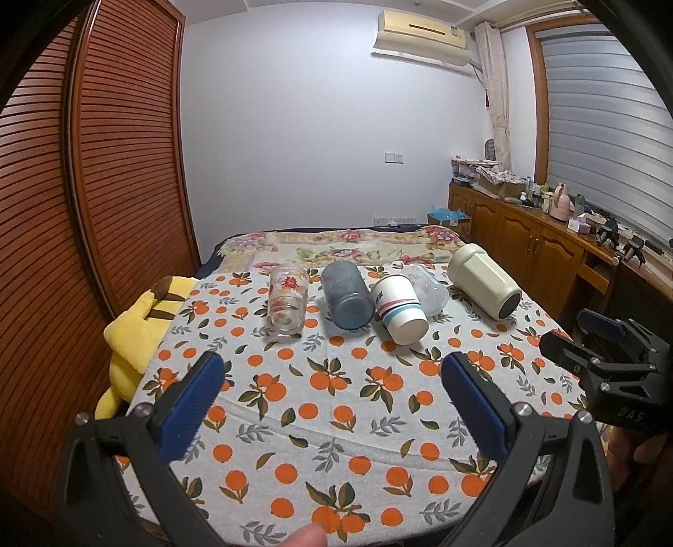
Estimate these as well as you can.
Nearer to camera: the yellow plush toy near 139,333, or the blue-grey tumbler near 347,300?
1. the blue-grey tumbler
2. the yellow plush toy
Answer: 1.
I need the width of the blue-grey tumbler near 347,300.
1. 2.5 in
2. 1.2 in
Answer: 1.
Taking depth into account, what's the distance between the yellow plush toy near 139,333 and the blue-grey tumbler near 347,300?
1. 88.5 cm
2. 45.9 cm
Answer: 2.
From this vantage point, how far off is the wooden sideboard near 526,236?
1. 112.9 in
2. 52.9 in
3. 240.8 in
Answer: 2.
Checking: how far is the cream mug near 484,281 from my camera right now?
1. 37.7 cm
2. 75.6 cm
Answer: 1.
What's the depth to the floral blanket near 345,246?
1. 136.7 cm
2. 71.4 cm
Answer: 1.
